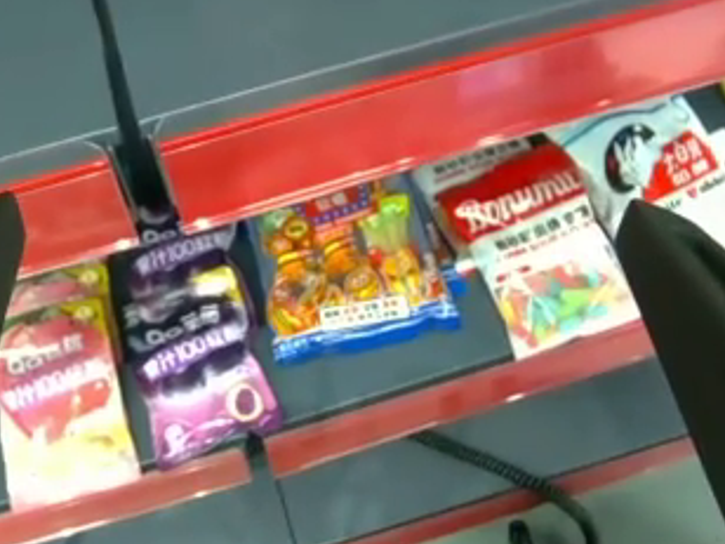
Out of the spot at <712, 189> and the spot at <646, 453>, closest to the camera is the spot at <712, 189>.
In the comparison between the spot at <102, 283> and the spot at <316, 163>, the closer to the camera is the spot at <316, 163>.
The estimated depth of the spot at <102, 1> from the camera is 13 inches.
